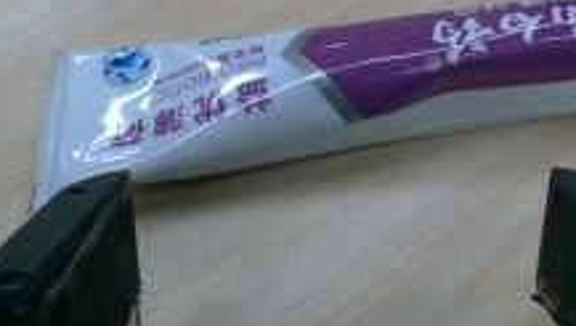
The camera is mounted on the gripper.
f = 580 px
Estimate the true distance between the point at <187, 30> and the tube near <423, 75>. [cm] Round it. 7 centimetres.
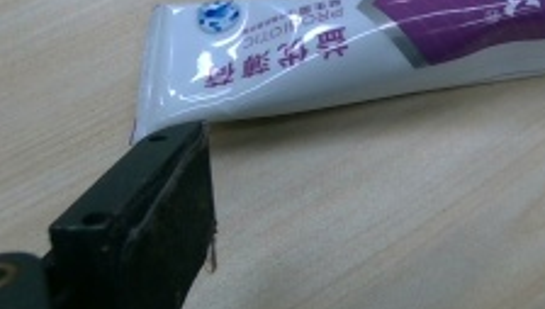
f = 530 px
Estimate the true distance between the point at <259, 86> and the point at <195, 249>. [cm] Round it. 6 centimetres.
